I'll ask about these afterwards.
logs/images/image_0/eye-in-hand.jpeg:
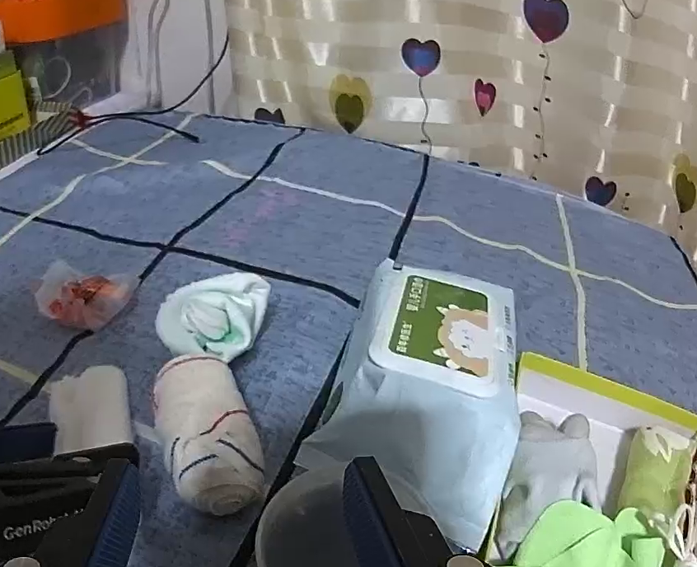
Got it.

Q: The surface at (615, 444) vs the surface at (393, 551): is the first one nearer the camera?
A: No.
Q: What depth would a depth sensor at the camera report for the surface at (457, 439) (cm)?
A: 21.0
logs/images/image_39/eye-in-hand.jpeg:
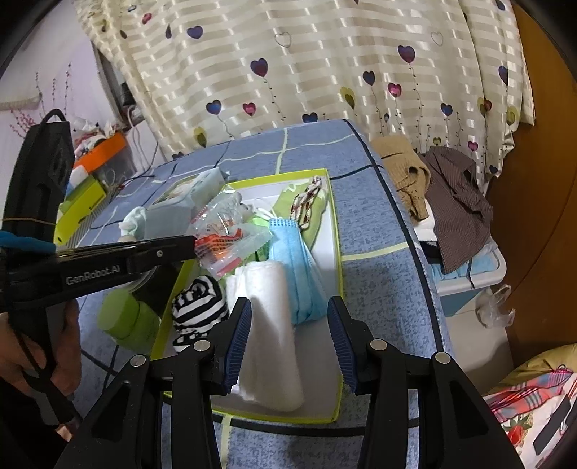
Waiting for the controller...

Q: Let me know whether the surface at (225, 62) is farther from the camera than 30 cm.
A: Yes.
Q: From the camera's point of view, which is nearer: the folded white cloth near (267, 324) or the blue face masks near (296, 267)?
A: folded white cloth
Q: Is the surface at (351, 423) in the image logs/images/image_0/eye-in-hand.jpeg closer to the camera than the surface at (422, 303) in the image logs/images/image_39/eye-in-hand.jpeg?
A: No.
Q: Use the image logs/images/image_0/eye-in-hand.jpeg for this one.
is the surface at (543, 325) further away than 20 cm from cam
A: Yes.
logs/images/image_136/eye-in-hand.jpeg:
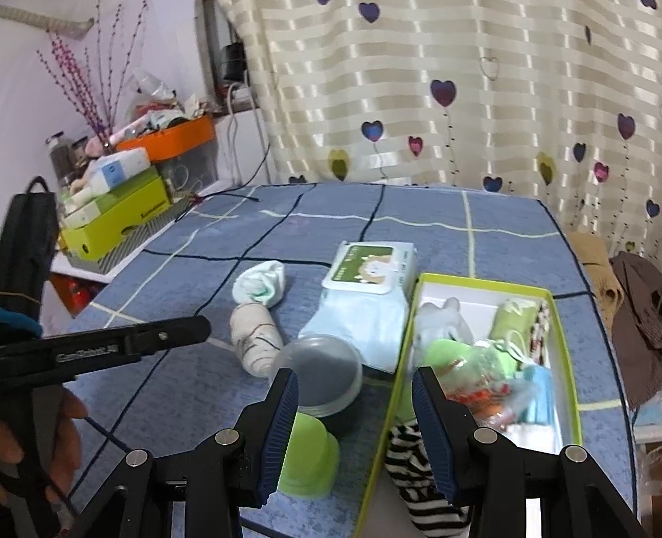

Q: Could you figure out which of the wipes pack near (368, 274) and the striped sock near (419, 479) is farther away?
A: wipes pack
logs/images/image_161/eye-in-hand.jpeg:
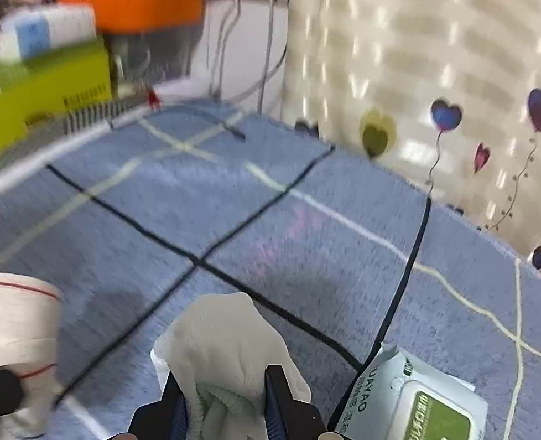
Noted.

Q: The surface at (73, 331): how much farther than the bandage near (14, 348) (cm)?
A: 12.1
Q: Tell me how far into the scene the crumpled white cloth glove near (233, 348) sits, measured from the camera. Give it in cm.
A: 10.2
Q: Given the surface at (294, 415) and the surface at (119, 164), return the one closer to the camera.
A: surface at (294, 415)
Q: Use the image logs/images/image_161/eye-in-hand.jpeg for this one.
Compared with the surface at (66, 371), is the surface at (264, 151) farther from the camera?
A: Yes.
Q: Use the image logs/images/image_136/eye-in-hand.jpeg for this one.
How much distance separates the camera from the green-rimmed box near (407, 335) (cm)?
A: 26.9
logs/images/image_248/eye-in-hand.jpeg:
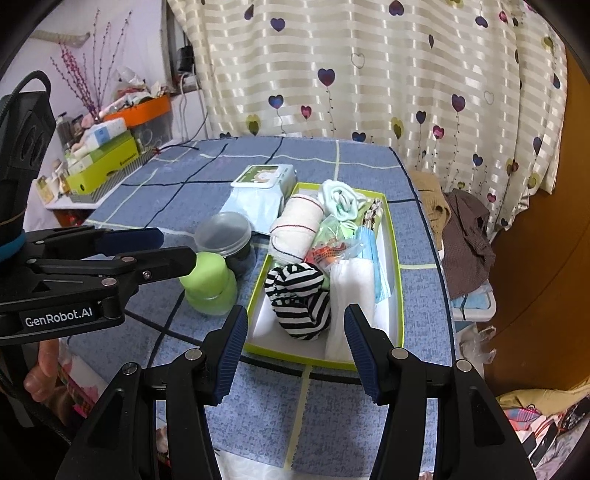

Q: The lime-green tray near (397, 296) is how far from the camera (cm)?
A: 22.7
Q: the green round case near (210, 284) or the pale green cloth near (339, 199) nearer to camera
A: green round case
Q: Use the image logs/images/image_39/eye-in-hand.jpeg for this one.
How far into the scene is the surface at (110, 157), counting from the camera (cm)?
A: 61.1
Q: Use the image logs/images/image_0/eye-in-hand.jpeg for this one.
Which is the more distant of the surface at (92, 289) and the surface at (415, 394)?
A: surface at (92, 289)
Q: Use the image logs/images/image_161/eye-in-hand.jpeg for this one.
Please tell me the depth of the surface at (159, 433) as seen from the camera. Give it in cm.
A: 7.1
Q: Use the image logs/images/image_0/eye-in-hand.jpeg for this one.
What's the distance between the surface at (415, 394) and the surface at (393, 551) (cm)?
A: 13.2
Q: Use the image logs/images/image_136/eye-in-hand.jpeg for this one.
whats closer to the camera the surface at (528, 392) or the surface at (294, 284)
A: surface at (528, 392)
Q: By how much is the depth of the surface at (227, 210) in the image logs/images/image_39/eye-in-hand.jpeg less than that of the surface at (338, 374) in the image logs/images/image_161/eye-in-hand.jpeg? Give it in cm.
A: 5.2
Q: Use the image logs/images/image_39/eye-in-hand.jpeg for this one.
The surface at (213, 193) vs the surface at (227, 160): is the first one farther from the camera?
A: No.
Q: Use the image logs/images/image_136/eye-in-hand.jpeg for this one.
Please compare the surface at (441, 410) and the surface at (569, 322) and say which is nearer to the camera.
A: surface at (441, 410)
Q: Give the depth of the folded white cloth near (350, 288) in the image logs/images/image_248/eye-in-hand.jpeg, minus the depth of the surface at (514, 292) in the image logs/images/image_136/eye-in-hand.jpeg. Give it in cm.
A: -9.7
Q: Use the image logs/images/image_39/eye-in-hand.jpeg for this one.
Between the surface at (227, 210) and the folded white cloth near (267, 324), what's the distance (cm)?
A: 10.1
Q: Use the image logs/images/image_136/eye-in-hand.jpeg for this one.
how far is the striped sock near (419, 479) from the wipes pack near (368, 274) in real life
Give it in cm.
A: 18.2
